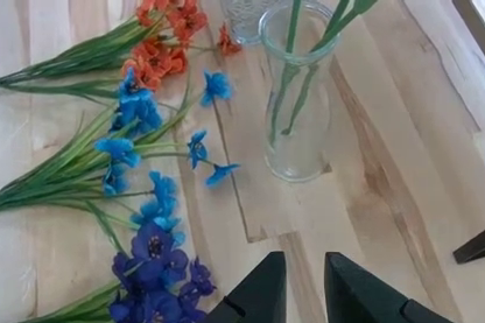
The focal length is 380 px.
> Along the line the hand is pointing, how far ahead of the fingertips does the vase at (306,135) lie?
25.3 cm
